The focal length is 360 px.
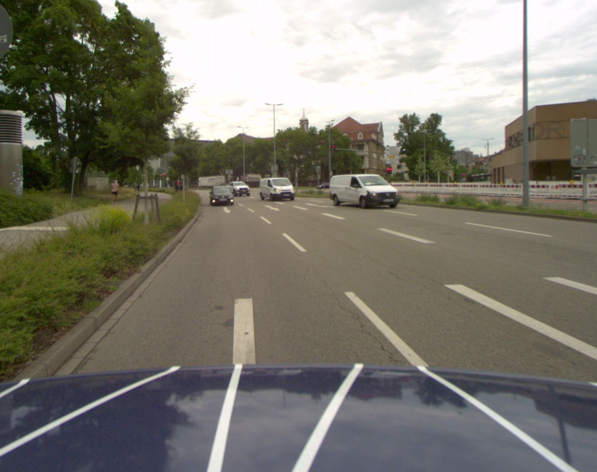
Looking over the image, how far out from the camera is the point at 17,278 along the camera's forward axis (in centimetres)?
335

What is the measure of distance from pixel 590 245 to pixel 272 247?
712 cm

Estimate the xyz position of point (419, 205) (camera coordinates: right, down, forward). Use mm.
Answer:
(6409, -1752, 20958)

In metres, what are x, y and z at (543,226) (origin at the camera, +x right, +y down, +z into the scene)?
(7.39, -0.41, 12.57)

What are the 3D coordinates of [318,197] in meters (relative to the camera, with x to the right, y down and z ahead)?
(1.51, -3.60, 33.35)

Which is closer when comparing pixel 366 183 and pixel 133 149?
pixel 133 149

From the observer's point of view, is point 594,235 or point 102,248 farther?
point 594,235

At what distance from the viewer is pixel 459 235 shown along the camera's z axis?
11.0 metres

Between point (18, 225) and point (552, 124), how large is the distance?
38872mm

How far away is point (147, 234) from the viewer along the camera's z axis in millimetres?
7509

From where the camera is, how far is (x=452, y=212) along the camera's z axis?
693 inches

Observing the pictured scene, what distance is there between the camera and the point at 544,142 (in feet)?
110

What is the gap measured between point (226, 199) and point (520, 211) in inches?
661

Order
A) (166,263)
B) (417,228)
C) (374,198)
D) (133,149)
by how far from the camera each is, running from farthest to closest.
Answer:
(374,198), (417,228), (133,149), (166,263)

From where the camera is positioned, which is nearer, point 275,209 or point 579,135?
point 579,135

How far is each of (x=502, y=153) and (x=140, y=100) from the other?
160ft

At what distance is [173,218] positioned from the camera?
12.6 metres

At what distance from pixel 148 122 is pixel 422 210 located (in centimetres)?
1413

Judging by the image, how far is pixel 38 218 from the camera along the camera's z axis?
12.4 m

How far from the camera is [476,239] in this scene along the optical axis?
1028 centimetres

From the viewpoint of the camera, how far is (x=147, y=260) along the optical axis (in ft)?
23.1

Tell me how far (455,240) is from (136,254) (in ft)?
26.0

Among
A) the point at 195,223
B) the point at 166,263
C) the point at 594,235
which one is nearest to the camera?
the point at 166,263
